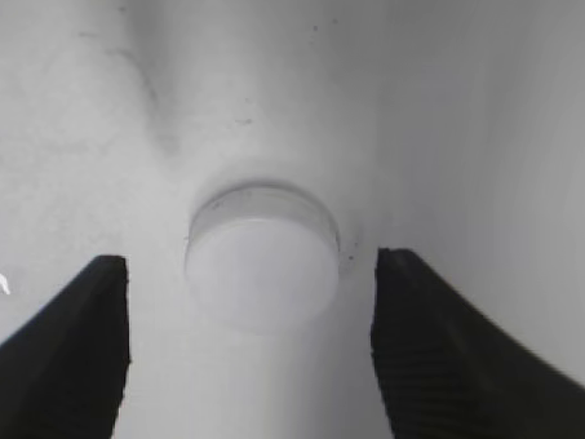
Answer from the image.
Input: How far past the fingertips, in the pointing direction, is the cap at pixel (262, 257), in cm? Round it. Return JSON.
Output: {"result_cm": 3}
